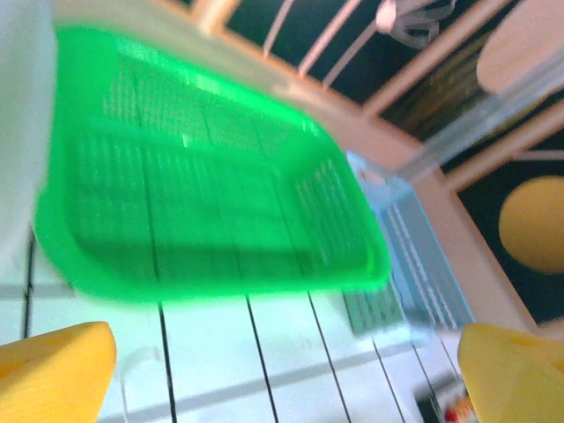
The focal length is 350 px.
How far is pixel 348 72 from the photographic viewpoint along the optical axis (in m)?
0.558

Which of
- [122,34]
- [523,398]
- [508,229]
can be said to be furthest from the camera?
[508,229]

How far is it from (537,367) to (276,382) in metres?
0.318

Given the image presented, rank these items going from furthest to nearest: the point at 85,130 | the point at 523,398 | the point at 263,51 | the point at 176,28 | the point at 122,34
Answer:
the point at 263,51 → the point at 176,28 → the point at 85,130 → the point at 122,34 → the point at 523,398

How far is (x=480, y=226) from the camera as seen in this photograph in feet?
2.415

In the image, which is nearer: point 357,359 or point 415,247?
point 357,359

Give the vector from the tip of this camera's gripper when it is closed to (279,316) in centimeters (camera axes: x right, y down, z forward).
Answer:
(-0.2, 8.4, 30.4)

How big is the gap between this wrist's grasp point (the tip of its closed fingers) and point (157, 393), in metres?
0.232

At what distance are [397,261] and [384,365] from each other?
228 mm

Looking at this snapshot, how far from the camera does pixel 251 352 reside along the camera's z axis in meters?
0.349

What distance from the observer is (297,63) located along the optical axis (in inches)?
20.35

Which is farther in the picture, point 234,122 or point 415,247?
point 415,247

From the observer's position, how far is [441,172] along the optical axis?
0.813 m

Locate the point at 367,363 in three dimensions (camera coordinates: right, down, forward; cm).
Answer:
(11.4, 19.6, 45.3)

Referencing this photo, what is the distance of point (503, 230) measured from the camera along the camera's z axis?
27.73 inches

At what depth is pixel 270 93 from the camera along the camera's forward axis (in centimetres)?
55.0

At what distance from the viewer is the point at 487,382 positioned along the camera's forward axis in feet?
0.271

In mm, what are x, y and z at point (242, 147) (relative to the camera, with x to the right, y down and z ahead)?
(-52, -91, 484)

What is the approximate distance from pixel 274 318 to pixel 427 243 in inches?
14.24

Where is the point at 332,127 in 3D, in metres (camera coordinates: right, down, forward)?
(0.100, -0.164, 0.664)

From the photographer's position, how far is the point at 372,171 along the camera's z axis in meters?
0.608

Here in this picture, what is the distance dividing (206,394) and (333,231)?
261 mm

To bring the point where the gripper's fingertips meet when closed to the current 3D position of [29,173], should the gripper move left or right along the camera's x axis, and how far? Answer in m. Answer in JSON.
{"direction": "left", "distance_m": 0.144}

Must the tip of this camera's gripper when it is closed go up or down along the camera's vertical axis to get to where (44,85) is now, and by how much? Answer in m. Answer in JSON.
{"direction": "up", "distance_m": 0.120}

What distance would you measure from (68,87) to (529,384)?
354mm

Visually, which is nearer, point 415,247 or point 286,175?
point 286,175

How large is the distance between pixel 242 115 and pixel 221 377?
303 mm
